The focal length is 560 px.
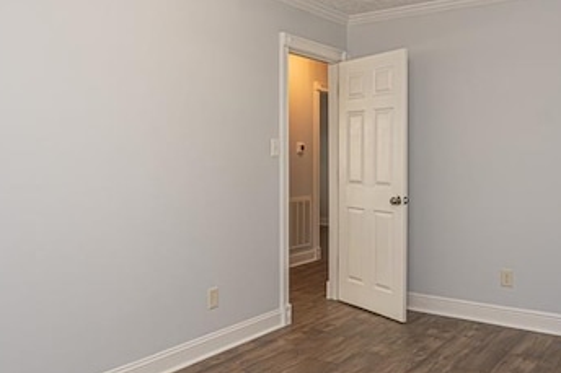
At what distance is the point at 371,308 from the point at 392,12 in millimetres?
2466

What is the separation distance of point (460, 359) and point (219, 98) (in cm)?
226

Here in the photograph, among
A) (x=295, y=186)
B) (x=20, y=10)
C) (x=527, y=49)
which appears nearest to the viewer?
(x=20, y=10)

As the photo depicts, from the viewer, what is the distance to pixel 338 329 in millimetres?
4120

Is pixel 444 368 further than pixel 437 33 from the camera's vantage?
No

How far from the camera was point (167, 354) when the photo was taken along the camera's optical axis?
10.9ft

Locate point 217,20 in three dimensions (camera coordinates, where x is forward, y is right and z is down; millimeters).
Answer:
(3586, -402, -1075)

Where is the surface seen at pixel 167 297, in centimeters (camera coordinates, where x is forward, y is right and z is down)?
(333, -66, 64)

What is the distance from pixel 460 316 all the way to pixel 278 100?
222 cm

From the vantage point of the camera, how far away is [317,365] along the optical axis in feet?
11.3

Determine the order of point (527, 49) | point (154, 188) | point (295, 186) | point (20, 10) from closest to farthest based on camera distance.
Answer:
point (20, 10) → point (154, 188) → point (527, 49) → point (295, 186)

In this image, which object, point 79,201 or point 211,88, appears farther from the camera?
point 211,88

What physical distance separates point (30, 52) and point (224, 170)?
4.68 feet

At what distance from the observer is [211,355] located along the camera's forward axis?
11.8 feet

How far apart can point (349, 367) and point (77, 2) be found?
254 cm

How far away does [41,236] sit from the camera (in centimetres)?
269

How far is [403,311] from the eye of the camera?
428cm

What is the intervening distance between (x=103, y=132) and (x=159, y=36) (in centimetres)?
68

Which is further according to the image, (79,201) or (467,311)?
(467,311)

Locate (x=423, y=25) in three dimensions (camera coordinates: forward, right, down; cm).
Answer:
(453, 118, -133)

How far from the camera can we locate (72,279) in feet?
9.31

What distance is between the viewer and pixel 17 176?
259 centimetres

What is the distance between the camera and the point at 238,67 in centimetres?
376
